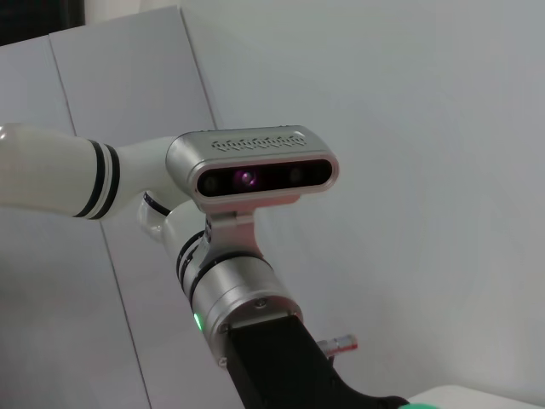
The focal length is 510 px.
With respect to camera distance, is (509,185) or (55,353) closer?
(509,185)

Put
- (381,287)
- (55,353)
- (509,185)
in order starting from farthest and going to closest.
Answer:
(55,353) > (381,287) > (509,185)

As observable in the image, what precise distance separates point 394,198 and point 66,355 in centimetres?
81.4

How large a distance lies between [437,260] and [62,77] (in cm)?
98.9

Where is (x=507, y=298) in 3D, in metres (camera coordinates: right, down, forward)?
(0.268, 0.109, 0.609)

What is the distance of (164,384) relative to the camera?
1158mm

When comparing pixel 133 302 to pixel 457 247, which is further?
pixel 133 302

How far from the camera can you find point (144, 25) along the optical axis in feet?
4.32

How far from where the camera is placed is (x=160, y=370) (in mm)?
1161

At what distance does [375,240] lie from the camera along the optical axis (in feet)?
2.66

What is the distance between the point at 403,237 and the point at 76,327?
0.78 m

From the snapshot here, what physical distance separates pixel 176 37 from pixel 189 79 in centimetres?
11.4

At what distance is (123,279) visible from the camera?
117.2 centimetres

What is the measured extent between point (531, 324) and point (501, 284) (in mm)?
54

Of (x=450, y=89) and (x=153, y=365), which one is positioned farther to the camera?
(x=153, y=365)

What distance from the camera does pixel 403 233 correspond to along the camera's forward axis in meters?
0.75

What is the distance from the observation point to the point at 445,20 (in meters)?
0.60

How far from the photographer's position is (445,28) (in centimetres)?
59.9

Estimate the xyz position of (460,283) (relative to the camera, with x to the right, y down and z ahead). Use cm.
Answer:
(23.5, 10.0, 67.0)

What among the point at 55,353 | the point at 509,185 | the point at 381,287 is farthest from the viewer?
the point at 55,353

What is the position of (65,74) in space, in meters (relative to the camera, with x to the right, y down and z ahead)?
(-0.511, -0.314, 1.247)

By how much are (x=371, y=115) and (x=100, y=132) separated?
29.66 inches

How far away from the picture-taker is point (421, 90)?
2.137 feet
